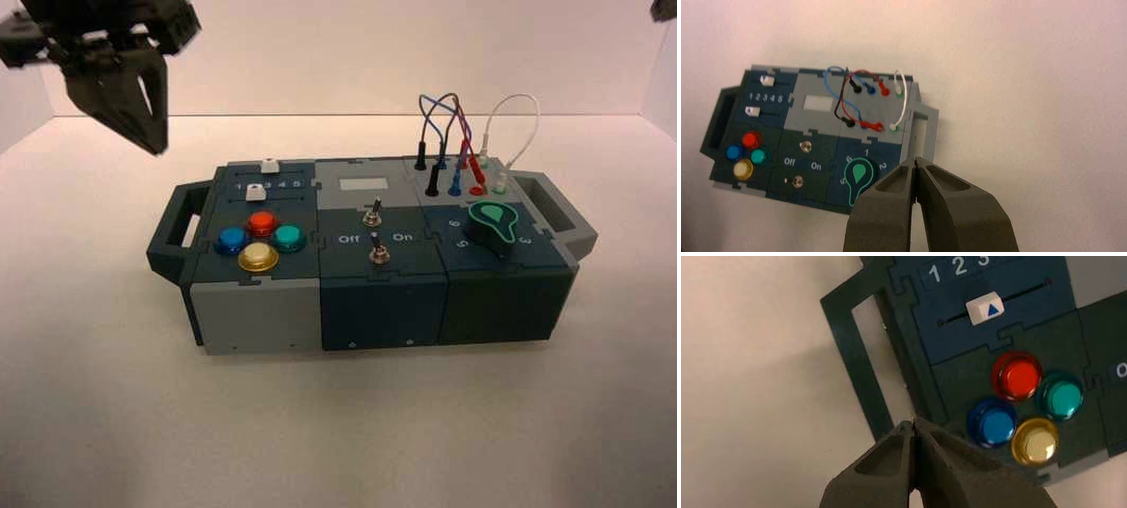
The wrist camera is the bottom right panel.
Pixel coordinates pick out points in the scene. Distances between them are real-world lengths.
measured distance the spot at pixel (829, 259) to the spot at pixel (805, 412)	11.9 centimetres
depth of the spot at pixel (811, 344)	26.3 centimetres
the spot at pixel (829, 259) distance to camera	25.1 centimetres
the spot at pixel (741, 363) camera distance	25.6 centimetres
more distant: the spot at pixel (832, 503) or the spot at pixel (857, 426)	the spot at pixel (857, 426)
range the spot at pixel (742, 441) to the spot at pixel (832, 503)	22.6 centimetres
